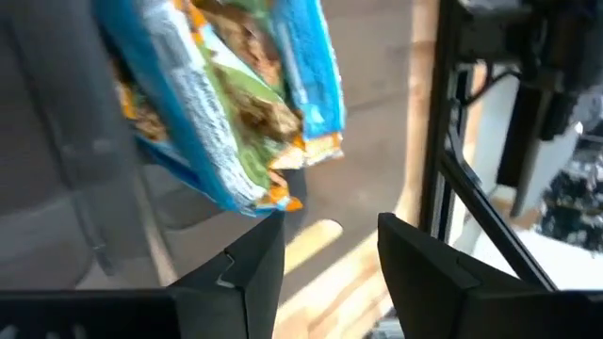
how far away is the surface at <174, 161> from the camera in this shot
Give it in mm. 137 mm
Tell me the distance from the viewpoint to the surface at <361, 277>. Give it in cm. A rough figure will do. 35 cm
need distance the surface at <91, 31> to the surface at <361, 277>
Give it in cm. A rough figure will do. 33 cm
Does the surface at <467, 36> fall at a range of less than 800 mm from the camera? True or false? true
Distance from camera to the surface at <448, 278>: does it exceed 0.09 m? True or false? false
